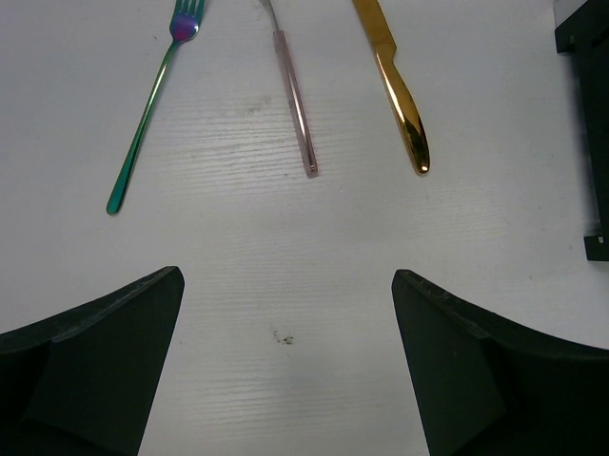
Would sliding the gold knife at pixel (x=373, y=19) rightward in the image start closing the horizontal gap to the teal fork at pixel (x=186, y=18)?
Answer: no
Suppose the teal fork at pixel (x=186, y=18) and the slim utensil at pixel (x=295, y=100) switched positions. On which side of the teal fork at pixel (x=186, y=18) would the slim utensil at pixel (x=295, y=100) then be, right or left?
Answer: left
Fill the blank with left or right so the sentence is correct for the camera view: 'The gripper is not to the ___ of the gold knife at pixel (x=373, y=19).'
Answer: right
